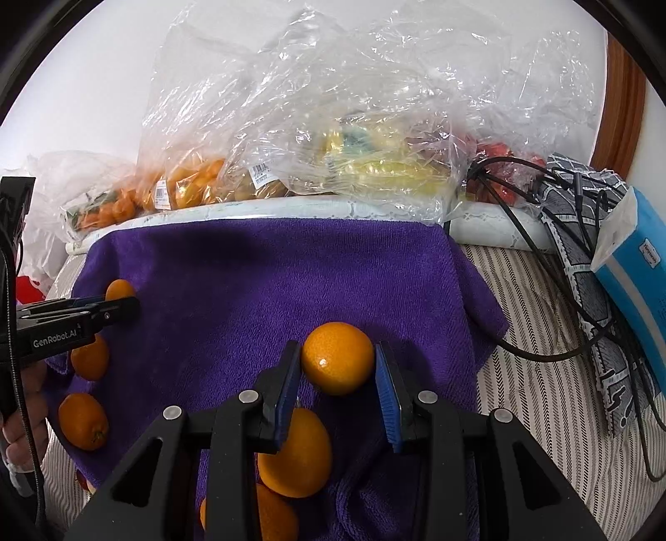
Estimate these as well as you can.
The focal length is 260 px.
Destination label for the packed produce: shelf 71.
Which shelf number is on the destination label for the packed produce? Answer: Shelf 71.
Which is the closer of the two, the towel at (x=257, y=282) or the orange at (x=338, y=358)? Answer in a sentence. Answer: Between the towel at (x=257, y=282) and the orange at (x=338, y=358), the one more in the foreground is the orange.
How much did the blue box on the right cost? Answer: I can't tell its price from the photo.
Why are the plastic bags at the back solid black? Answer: They aren't black; they're clear.
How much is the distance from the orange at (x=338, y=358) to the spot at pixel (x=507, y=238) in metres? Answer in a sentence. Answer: The spot at pixel (x=507, y=238) lies at a distance from the orange at (x=338, y=358) of about 0.153m.
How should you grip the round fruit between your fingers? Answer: Hold it gently but firmly so it doesn't slip or get bruised.
